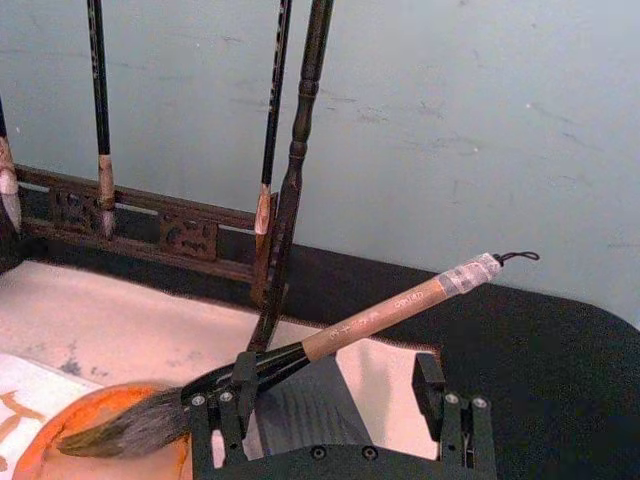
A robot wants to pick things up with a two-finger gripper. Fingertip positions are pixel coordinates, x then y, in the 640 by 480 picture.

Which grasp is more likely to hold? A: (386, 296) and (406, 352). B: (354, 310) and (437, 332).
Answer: A

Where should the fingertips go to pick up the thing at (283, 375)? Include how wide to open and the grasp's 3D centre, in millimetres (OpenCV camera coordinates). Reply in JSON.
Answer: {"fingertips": [[356, 310], [380, 361]], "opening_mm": 41, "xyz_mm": [27, 51, 216]}

